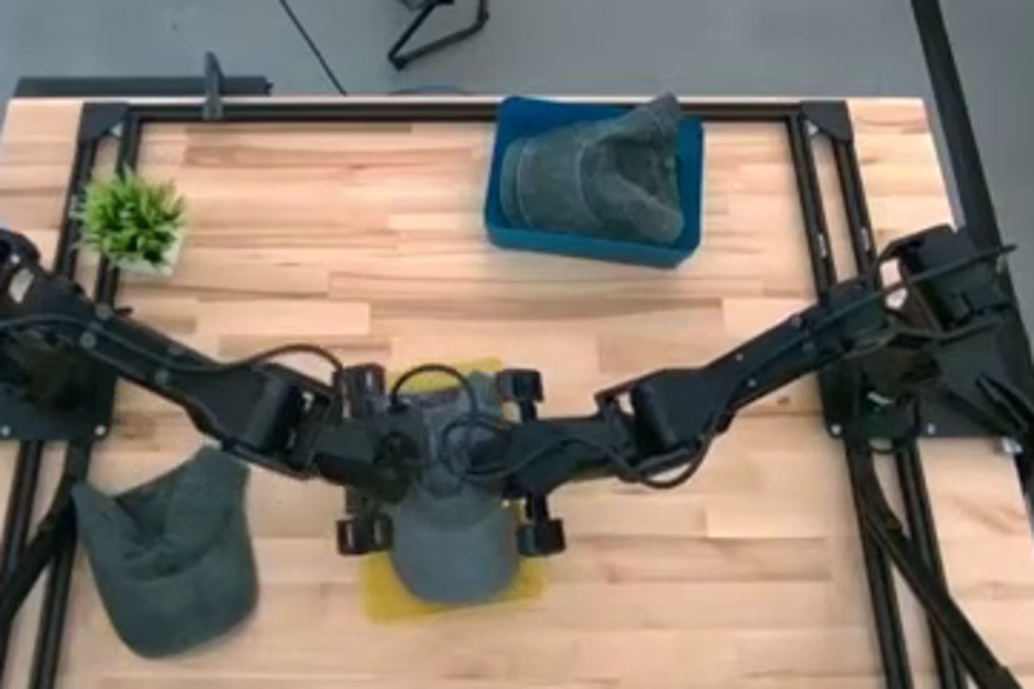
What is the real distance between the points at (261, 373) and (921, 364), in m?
0.62
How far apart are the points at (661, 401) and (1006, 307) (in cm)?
27.0
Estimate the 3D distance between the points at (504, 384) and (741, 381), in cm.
24.9
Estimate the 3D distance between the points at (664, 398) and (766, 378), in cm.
9.4
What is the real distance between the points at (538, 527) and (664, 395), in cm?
19.1
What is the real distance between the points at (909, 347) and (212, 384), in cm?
53.7
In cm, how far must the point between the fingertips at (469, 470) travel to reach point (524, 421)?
9.5
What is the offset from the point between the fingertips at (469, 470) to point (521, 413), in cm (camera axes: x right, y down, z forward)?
5.1, -6.9, -4.6
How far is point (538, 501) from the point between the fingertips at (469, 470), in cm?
10.1
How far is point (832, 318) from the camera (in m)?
0.68
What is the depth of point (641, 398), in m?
0.79
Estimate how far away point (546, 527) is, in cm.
87.3
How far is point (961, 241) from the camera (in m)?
0.68
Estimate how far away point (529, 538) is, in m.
0.86
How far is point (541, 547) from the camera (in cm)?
85.9
